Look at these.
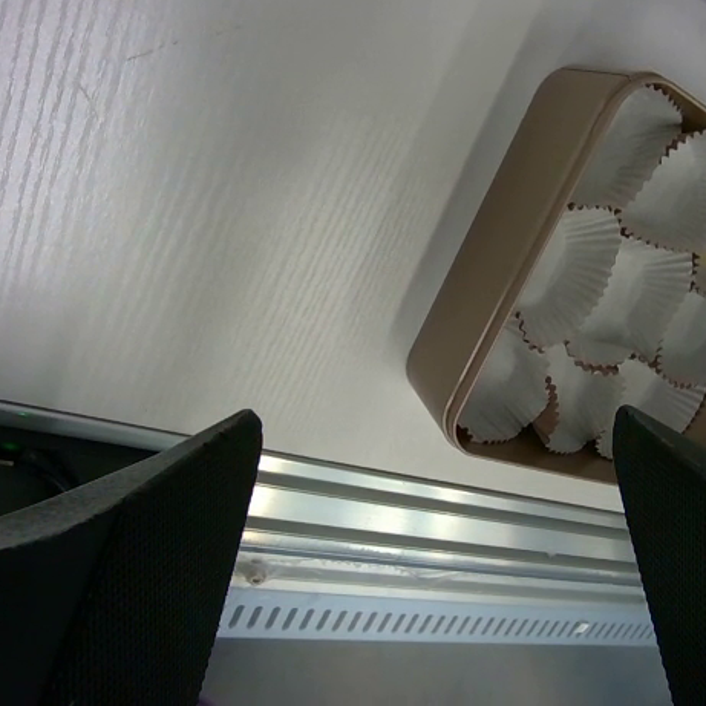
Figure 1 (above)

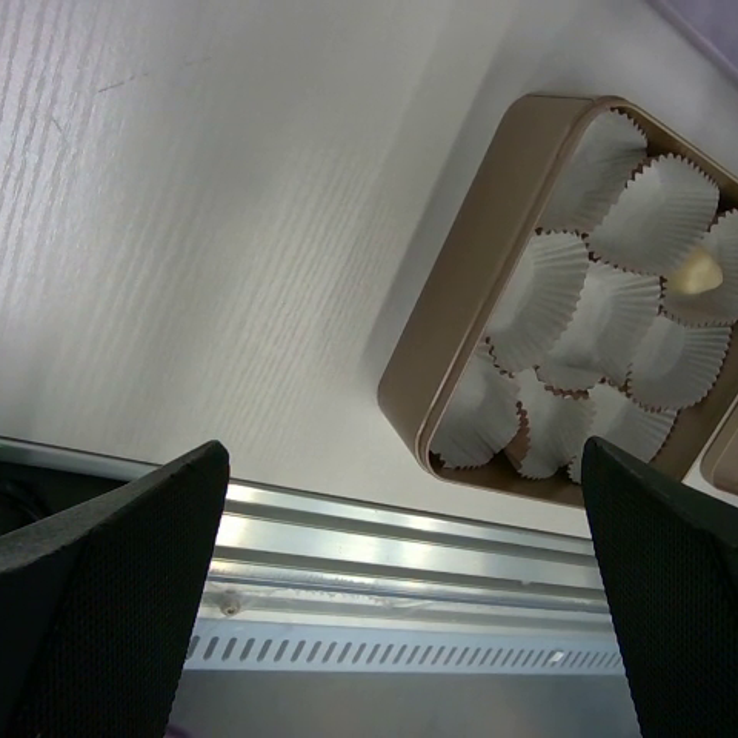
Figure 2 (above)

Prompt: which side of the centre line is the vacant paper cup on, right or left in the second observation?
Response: right

